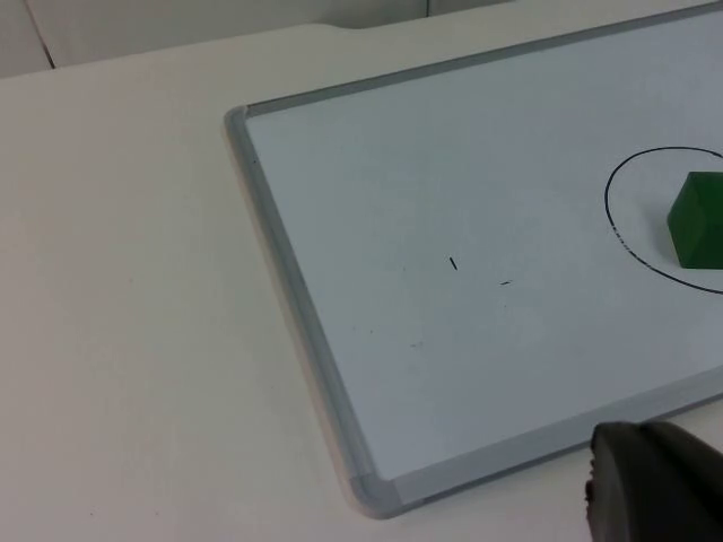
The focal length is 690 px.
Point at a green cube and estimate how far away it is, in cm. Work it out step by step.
Pixel: (699, 220)
Edges: (694, 172), (694, 268)
Apparent span = 268 − 172 = 96 px
Actual span ≈ 6.6 cm
Distance = focal length × actual span / apparent span = 690 × 6.6 / 96 = 47.4 cm
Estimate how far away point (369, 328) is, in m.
0.46
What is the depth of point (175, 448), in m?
0.41
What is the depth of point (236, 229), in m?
0.53
